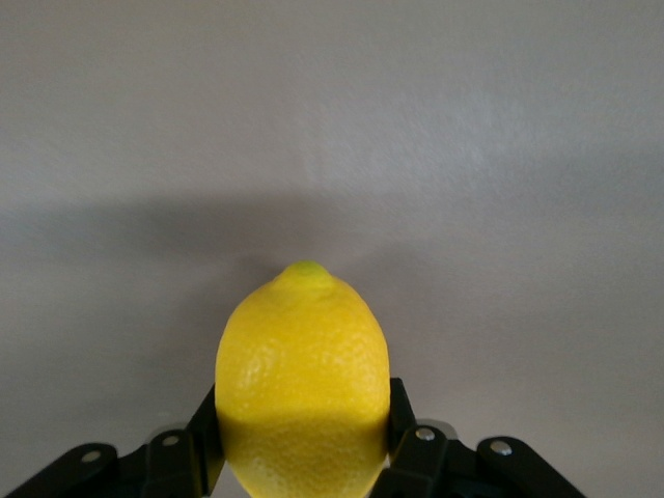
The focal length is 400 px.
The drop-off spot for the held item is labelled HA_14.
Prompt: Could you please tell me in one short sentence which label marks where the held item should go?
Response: The held item should go to HA_14.

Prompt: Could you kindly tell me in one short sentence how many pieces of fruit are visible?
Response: There is one piece of fruit visible.

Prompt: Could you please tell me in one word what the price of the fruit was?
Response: Unknown

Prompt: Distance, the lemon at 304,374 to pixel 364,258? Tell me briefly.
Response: I get 8.7cm.

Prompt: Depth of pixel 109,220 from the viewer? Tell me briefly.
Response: Pixel 109,220 sits about 18.3cm away.

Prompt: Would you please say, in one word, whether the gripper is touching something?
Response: Yes

